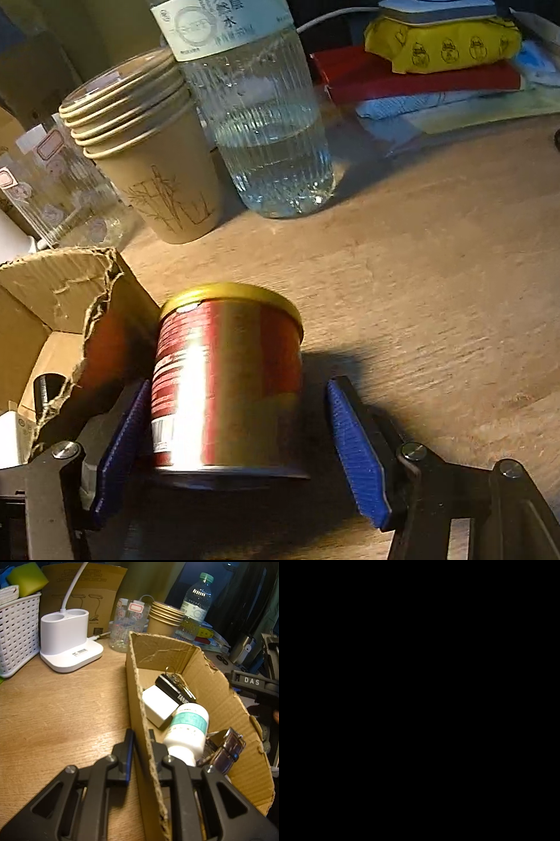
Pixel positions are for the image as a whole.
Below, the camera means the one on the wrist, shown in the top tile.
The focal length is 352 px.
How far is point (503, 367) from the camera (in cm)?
11.1
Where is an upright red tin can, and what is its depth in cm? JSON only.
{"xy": [228, 390], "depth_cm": 9.4}
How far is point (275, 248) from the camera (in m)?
0.196
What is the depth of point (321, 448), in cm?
12.3
